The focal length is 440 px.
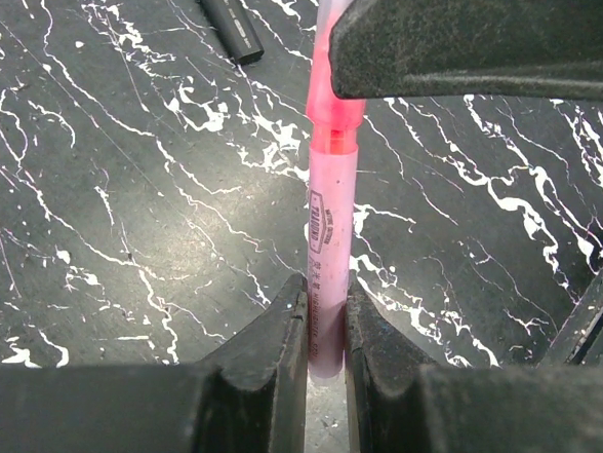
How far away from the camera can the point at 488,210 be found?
368 millimetres

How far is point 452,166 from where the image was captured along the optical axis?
14.52 inches

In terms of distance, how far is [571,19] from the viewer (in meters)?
0.072

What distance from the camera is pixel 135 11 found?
331 millimetres

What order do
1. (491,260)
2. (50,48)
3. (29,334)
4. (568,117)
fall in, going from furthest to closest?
(568,117) → (491,260) → (50,48) → (29,334)

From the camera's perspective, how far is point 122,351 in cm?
28.0

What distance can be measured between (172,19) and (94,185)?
0.453 ft

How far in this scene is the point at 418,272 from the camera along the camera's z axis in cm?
34.0

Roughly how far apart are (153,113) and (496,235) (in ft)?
0.938

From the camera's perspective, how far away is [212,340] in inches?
11.57

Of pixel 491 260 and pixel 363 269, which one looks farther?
pixel 491 260

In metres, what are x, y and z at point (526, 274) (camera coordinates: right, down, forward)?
(0.192, 0.041, 0.364)

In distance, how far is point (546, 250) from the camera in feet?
1.227

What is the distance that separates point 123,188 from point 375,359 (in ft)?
0.862

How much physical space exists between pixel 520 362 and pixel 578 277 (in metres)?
0.101

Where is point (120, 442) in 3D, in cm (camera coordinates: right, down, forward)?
(-1.3, 1.5, 3.2)

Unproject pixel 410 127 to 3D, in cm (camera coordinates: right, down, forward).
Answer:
(9.2, -8.2, 36.7)

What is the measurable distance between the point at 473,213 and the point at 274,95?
0.619ft

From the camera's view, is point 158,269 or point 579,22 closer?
point 579,22

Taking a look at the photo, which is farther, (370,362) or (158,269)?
(158,269)

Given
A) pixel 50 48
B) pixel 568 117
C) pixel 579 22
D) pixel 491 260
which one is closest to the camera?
pixel 579 22

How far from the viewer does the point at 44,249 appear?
0.283 metres

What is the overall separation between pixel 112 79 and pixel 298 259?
17.9cm
